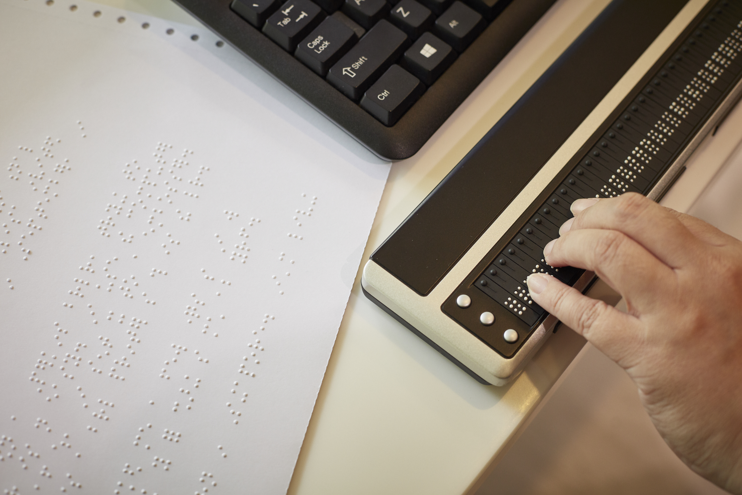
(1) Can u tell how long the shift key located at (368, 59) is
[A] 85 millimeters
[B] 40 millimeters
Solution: B
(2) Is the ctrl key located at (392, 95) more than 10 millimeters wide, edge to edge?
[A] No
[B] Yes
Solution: B
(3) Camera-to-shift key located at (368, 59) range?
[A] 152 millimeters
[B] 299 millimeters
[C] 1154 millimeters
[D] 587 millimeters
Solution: B
